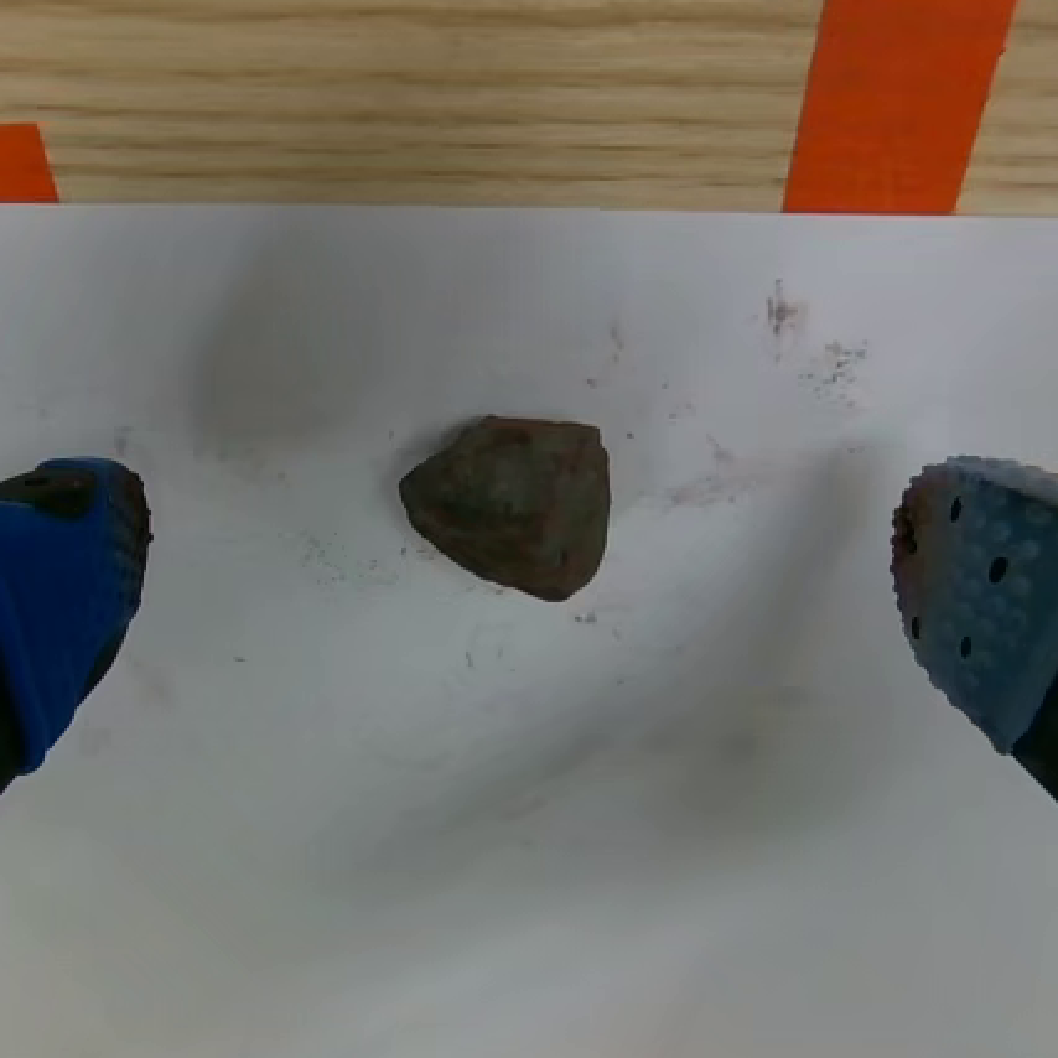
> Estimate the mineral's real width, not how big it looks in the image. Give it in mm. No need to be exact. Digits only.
26
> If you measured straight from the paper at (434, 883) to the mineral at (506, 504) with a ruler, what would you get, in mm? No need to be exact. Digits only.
89
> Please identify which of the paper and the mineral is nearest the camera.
mineral
